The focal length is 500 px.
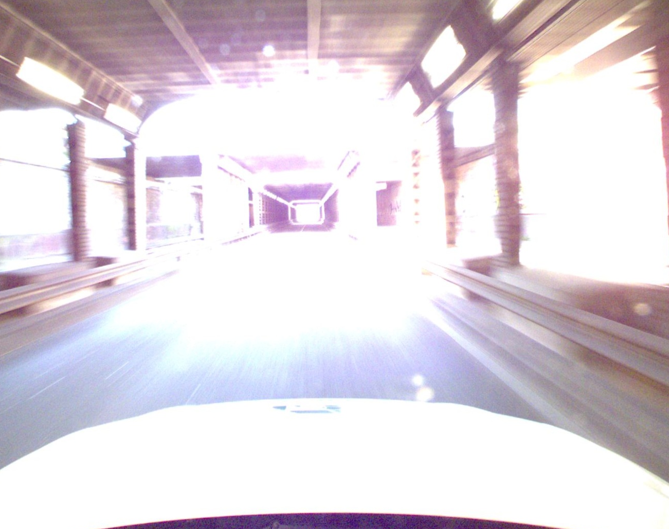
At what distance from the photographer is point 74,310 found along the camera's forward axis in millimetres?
8221

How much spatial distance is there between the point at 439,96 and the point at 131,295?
7818mm

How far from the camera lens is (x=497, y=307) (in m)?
6.60

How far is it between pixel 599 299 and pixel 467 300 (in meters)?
3.16

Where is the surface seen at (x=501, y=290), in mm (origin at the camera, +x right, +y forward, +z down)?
(1995, 6206, 278)

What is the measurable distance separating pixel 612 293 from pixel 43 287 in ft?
26.1

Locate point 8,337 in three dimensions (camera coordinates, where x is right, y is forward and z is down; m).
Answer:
(-4.27, 6.44, 0.93)

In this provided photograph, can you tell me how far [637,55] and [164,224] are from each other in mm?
35365

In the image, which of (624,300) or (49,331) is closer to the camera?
(624,300)

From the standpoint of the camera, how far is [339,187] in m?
44.7

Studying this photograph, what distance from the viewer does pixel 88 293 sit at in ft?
31.5

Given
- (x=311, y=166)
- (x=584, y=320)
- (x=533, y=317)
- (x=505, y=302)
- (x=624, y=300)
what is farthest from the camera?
(x=311, y=166)

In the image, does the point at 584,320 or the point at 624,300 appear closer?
the point at 584,320

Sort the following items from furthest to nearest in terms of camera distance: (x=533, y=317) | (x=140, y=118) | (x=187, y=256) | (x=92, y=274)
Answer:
(x=187, y=256) > (x=140, y=118) > (x=92, y=274) > (x=533, y=317)

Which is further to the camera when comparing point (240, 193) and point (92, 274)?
point (240, 193)

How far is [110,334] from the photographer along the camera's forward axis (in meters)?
7.04

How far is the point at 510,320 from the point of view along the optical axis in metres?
6.19

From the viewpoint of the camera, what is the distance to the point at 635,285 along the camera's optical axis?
8.94 meters

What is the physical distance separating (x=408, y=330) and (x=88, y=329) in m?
4.66

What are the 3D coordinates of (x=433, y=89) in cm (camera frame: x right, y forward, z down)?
(205, 1018, -361)

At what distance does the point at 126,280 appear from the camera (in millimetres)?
11673

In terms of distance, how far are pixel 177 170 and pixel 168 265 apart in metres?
18.4

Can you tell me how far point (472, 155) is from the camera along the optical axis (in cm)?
2832
